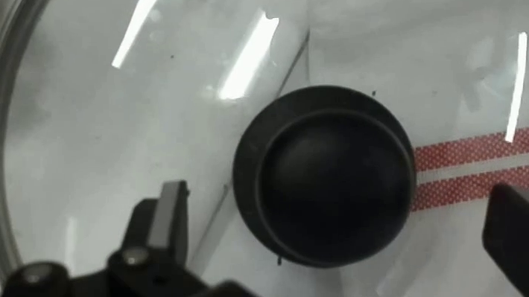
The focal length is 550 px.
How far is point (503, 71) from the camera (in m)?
0.216
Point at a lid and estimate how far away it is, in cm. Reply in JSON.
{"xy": [325, 42], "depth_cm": 21.2}
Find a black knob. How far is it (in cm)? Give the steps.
Position in the image: (325, 170)
Edge pixels: (324, 86), (324, 266)
Span in the image = 266 − 86 = 180 px
True span ≈ 5.8 cm
Depth = focal length × true span / span in the image = 550 × 5.8 / 180 = 17.7 cm
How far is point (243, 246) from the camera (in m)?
0.223
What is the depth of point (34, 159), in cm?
21.6
